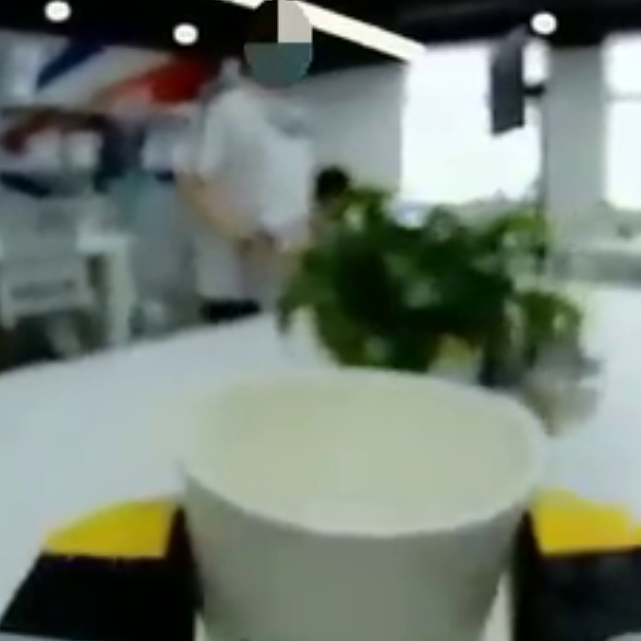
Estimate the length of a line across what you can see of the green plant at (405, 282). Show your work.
Physical span ≈ 36.2 cm
Endpoints: (295, 268), (576, 305)
Apparent span = √((576 − 295)² + (305 − 268)²) = 283 px
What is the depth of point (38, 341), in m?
2.711
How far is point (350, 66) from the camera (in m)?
6.468
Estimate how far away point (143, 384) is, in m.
0.909
